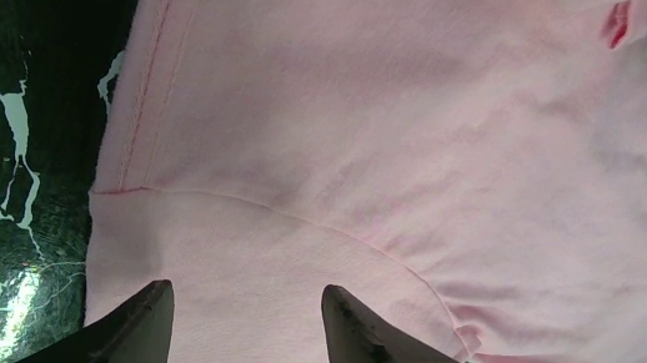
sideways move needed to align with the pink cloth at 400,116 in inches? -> 1.9 inches to the right.
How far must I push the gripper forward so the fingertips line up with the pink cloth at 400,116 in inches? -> 1.9 inches.
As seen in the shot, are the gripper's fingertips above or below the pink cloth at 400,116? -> Below.
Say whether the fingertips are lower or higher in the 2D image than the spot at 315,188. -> Lower.
